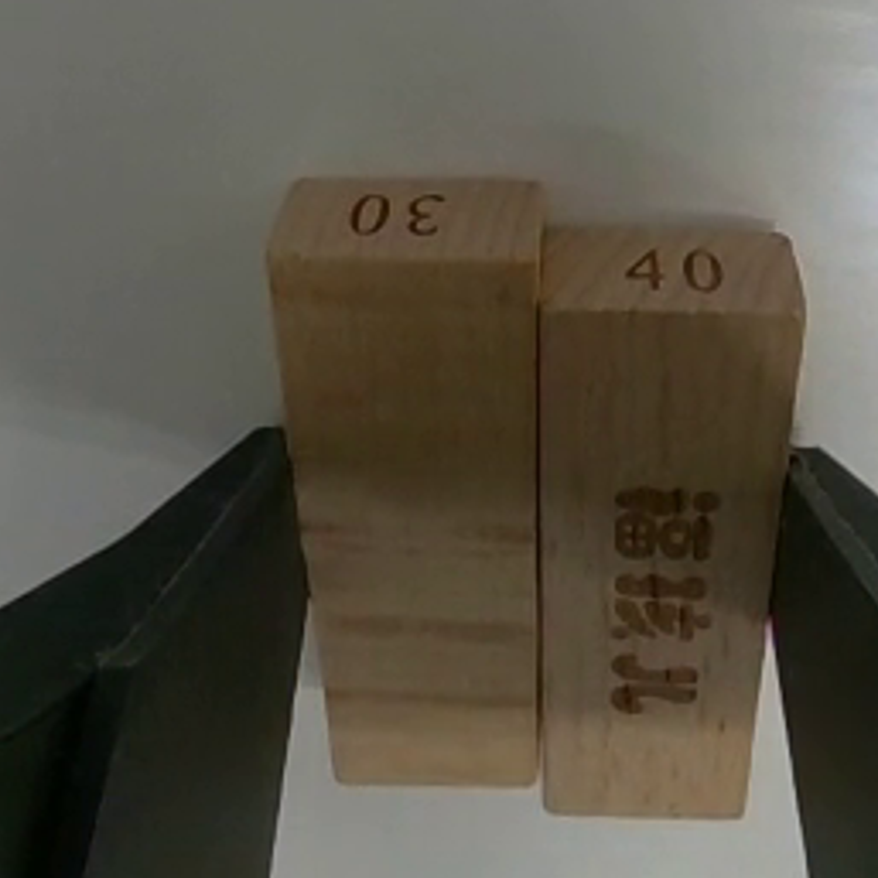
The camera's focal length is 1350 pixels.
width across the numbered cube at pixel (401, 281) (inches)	0.9
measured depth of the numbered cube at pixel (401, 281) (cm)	11.8
